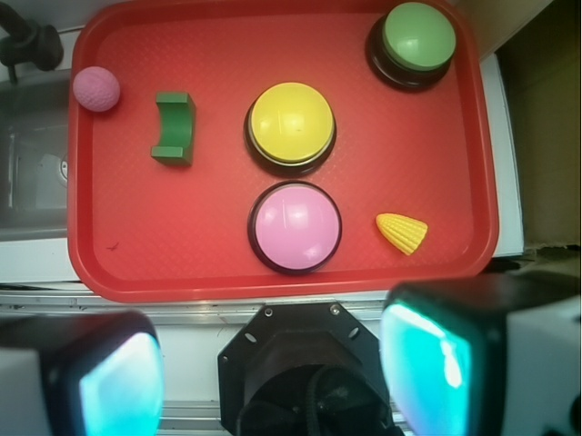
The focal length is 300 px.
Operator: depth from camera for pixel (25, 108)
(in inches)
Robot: Around 12.2 inches.
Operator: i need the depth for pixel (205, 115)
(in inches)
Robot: The depth is 12.0 inches.
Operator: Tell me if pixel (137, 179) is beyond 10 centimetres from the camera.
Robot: Yes
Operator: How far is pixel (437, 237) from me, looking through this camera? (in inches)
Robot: Its depth is about 12.0 inches.
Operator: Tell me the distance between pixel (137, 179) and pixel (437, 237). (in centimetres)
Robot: ~31.2 centimetres
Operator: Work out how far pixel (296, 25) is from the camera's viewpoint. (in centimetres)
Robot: Looks like 31.2 centimetres.
